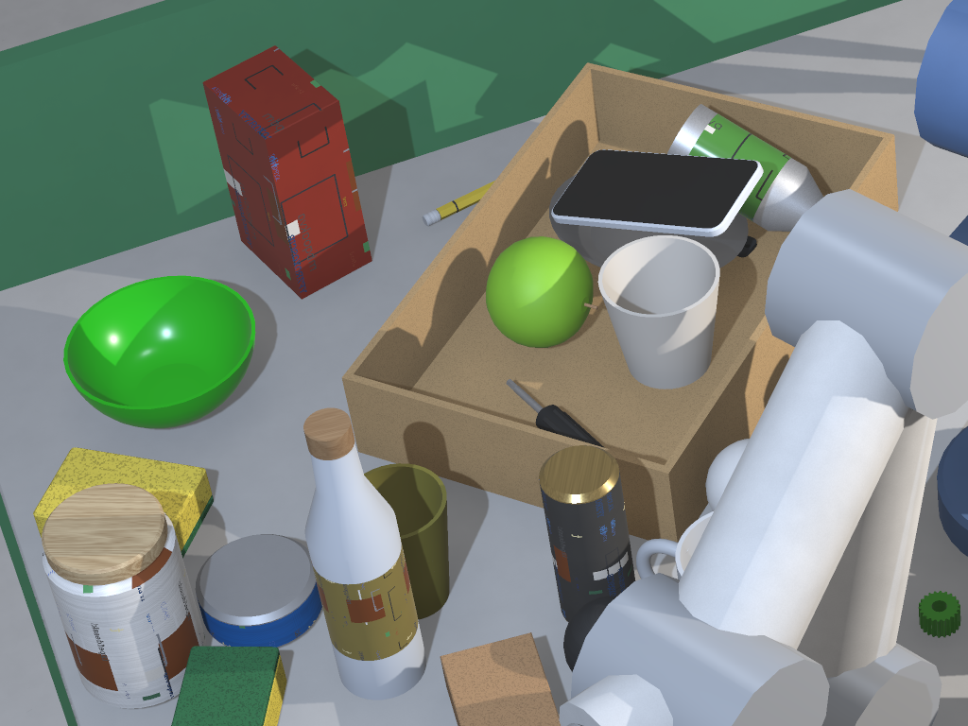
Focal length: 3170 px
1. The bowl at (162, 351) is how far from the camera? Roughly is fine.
2.4 m.
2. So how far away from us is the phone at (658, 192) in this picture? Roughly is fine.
Its depth is about 2.3 m.
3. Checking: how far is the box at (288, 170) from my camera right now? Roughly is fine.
The depth is 2.4 m.
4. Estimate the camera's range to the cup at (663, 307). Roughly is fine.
It's 2.3 m away.
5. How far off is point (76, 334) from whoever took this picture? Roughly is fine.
2.4 m or so.
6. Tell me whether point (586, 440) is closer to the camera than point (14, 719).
yes
